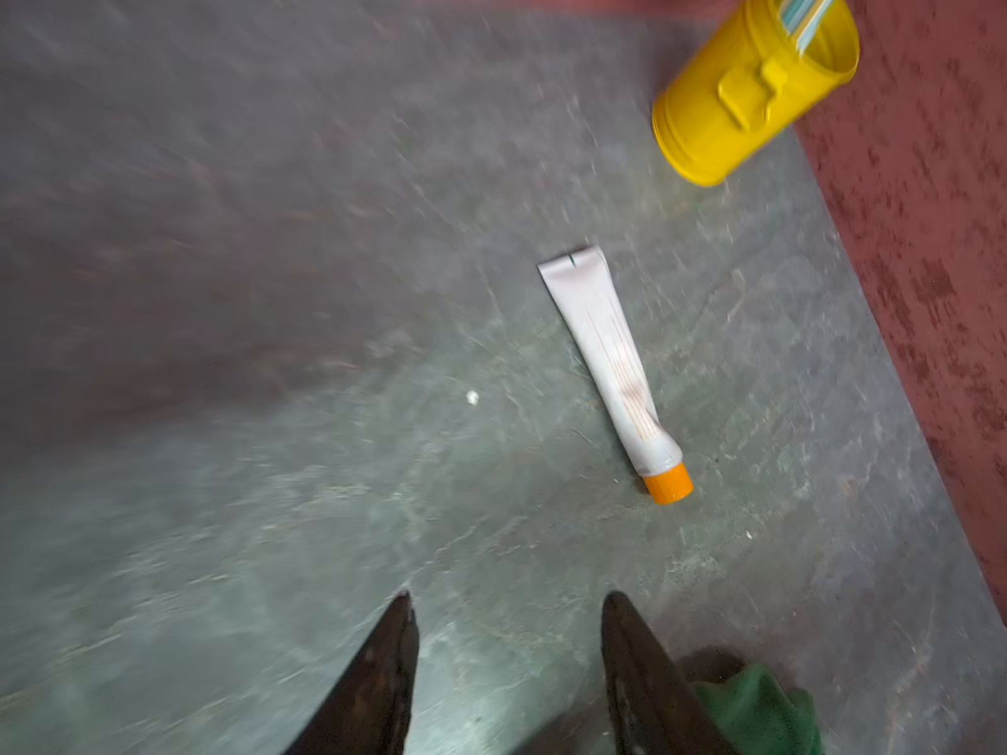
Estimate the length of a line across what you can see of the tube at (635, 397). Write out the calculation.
Actual size ≈ 17.4 cm
Edge pixels: (567, 254), (684, 497)
Apparent size = √((684 - 567)² + (497 - 254)²) = 270 px
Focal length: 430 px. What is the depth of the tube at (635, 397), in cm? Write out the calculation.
Depth = focal length · actual size / apparent size = 430 · 17.4 / 270 = 27.7 cm
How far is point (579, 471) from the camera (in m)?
0.28
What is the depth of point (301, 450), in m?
0.22
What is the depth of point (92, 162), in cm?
21.9
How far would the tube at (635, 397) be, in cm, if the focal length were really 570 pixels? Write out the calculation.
Depth = focal length · actual size / apparent size = 570 · 17.4 / 270 = 36.7 cm
